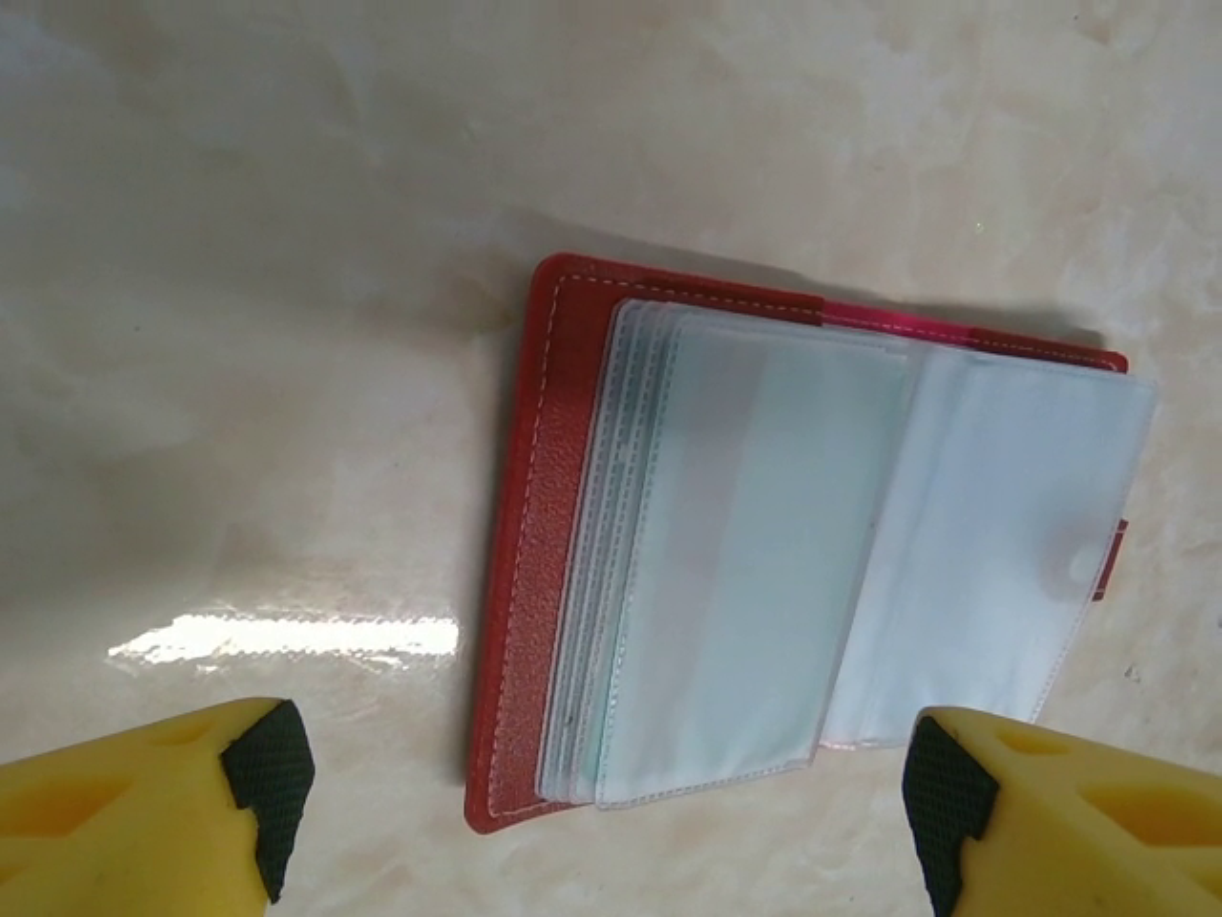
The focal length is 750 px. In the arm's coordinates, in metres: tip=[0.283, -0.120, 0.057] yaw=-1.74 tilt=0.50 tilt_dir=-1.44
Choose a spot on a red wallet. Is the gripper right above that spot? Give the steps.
Red wallet: pixel (539, 480)
Spot straight below the gripper: (497, 605)
Offset right in the image: about 0.007 m
Offset up in the image: about 0.022 m
Image right, in the arm's axes = (cos(yaw), sin(yaw)) = (cos(-1.74), sin(-1.74)) = (-0.168, -0.986)
Image up, in the arm's axes = (-sin(yaw), cos(yaw)) = (0.986, -0.168)
Move = offset right * image right + offset up * image up = 0.007 * (-0.168, -0.986) + 0.022 * (0.986, -0.168) = (0.021, -0.011) m
New position = tip + move = (0.283, -0.120) + (0.021, -0.011) = (0.304, -0.131) m
Length of the move = sqrt(0.021^2 + (-0.011)^2) = 0.024 m
Lined up (within 0.02 m)? 0.024 >= 0.02, so no
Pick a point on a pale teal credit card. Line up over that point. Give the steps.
Pale teal credit card: pixel (764, 554)
Spot straight below the gripper: (497, 605)
Offset right in the image: about 0.050 m
Offset up in the image: about 0.002 m
Image right, in the arm's axes = (cos(yaw), sin(yaw)) = (cos(-1.74), sin(-1.74)) = (-0.168, -0.986)
Image up, in the arm's axes = (-sin(yaw), cos(yaw)) = (0.986, -0.168)
Move = offset right * image right + offset up * image up = 0.050 * (-0.168, -0.986) + 0.002 * (0.986, -0.168) = (-0.006, -0.050) m
New position = tip + move = (0.283, -0.120) + (-0.006, -0.050) = (0.277, -0.170) m
Length of the move = sqrt((-0.006)^2 + (-0.050)^2) = 0.050 m
Lined up already (within 0.02 m)? 0.050 >= 0.02, so no
